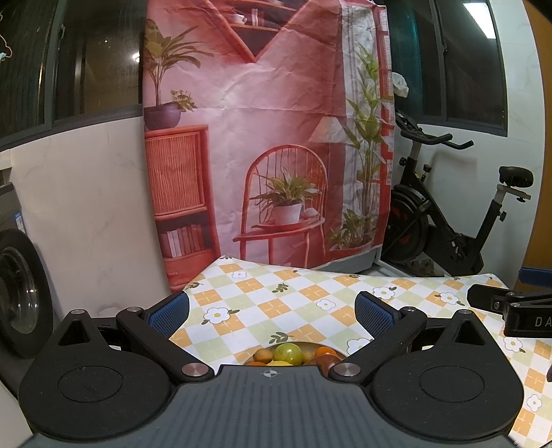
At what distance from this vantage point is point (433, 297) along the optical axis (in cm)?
53.7

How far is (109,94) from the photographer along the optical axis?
91.6 centimetres

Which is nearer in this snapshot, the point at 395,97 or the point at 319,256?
the point at 319,256

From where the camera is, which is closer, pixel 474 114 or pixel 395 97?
pixel 474 114

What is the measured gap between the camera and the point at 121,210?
1004 millimetres

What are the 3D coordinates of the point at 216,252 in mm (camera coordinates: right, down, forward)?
(-208, 74, 972)

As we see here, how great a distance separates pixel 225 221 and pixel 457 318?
0.92 metres

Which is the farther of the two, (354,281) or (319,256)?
(319,256)

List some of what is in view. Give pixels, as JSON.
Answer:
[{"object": "dark red apple", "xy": [326, 360]}, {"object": "washing machine", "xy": [17, 293]}]

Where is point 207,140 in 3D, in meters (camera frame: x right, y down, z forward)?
(-0.217, -0.315, 0.824)

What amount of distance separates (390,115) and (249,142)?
869mm

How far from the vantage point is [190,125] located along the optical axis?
2.552 feet

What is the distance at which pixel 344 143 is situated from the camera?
3.696 ft

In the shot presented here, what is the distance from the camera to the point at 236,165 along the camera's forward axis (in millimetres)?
910

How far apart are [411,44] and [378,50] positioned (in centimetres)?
83.3

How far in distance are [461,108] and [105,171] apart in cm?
207.2

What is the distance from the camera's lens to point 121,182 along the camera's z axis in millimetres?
972

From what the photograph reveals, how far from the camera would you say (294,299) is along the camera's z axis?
1.901 feet
